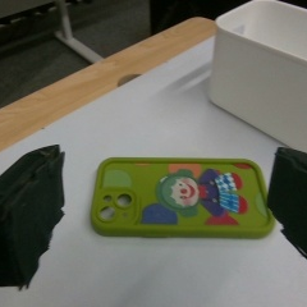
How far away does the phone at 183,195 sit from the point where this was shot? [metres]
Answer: Approximately 0.241 metres.
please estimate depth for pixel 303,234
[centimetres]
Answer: Approximately 8.6 centimetres.
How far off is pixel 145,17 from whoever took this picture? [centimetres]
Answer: Approximately 200.7 centimetres.
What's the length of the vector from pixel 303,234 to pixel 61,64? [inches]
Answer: Approximately 66.3 inches.
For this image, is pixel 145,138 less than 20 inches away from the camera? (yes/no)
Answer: Yes.
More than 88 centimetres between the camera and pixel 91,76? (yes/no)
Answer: No.
